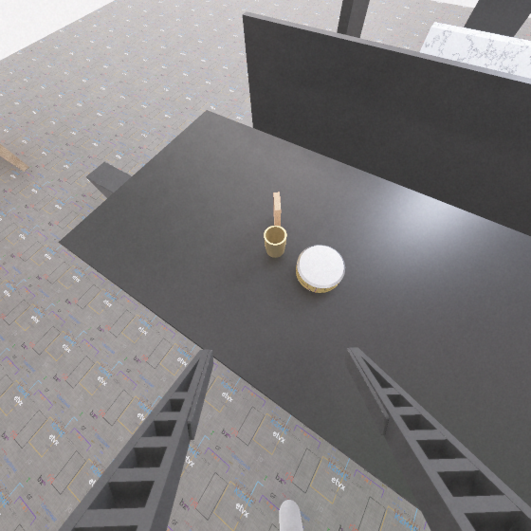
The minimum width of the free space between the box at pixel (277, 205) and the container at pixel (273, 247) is 1.8 cm.
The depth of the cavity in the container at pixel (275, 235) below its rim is 5.2 cm.
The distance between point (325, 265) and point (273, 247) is 9.8 cm.
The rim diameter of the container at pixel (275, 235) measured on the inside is 3.5 cm.
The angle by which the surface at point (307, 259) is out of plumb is 90 deg.
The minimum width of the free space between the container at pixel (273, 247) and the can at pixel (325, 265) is 3.2 cm.
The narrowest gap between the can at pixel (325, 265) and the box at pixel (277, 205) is 7.1 cm.
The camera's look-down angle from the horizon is 66 deg.
